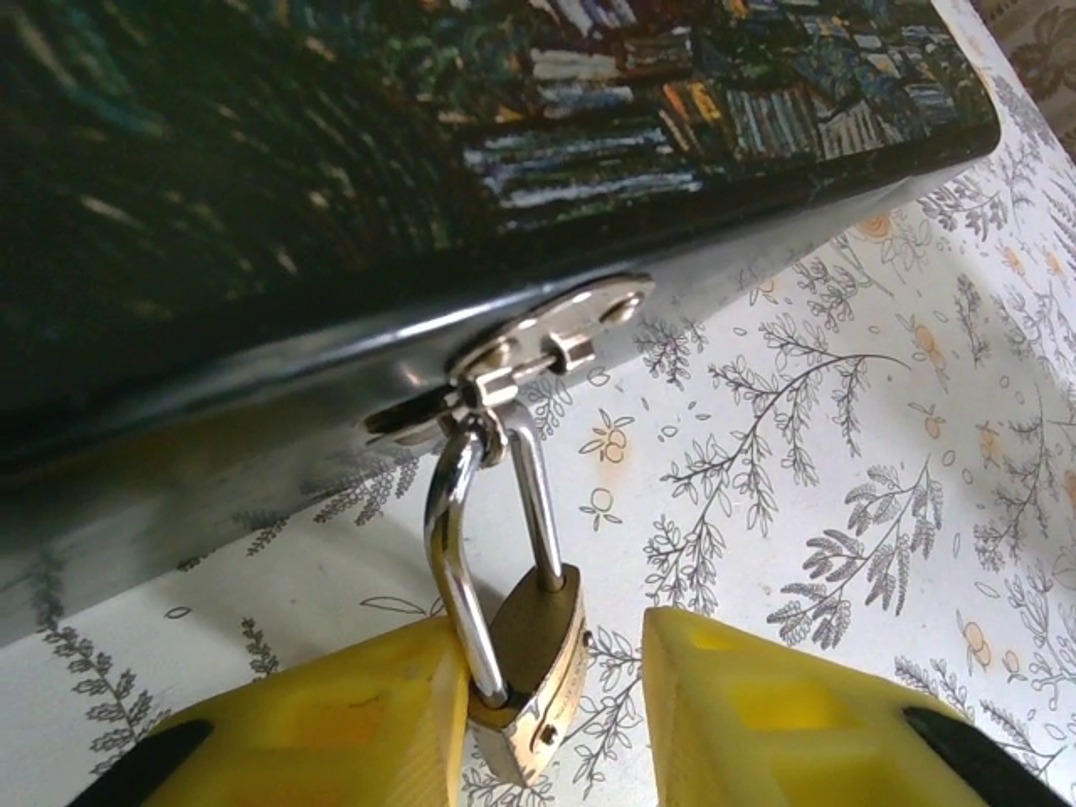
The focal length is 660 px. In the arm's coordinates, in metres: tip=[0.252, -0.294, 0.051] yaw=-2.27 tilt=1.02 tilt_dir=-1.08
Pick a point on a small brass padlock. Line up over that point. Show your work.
Small brass padlock: at (525, 659)
Where the gripper would land: (529, 649)
Gap right in the image ≈ 0.000 m
Gap up in the image ≈ -0.001 m
Image right, in the arm's axes = (cos(yaw), sin(yaw)) = (cos(-2.27), sin(-2.27)) = (-0.644, -0.765)
Image up, in the arm's axes = (-sin(yaw), cos(yaw)) = (0.765, -0.644)
Move = gap right × image right + gap up × image up = 0.000 × (-0.644, -0.765) + (-0.001) × (0.765, -0.644) = (-0.001, 0.001) m
Goal = tip + move = (0.252, -0.294) + (-0.001, 0.001) = (0.251, -0.293) m
Distance to move = √((-0.001)² + 0.001²) = 0.001 m
Lined up before moving (within 0.02 m)? 0.001 < 0.02, so yes
